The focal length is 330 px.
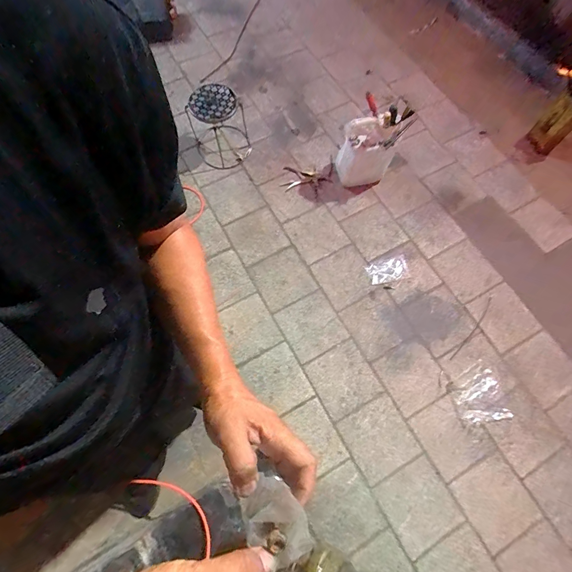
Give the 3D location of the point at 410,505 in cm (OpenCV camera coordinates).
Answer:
(44.5, 78.3, 117.7)

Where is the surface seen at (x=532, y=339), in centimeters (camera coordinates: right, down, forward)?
(99.1, 21.5, 132.4)

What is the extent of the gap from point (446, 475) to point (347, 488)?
36.4cm

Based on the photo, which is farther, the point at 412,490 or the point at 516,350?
the point at 516,350

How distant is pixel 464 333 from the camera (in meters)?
1.382

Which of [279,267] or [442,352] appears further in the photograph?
[279,267]

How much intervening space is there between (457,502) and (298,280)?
3.353 feet

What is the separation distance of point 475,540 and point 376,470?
38.8 cm

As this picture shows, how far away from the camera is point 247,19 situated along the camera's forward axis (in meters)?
1.991

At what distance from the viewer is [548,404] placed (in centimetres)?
126.9

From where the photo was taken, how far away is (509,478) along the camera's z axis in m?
1.179

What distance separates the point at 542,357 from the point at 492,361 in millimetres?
194

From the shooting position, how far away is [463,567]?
3.650 ft

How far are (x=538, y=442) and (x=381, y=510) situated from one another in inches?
24.88

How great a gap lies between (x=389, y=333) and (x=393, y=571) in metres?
0.803

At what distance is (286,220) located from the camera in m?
1.547

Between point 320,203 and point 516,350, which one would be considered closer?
point 516,350

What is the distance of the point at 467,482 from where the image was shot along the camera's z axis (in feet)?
3.893

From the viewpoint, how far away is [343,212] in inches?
62.09

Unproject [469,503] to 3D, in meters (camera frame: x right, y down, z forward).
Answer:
(0.650, 0.771, 1.168)

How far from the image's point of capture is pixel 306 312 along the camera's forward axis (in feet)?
4.641
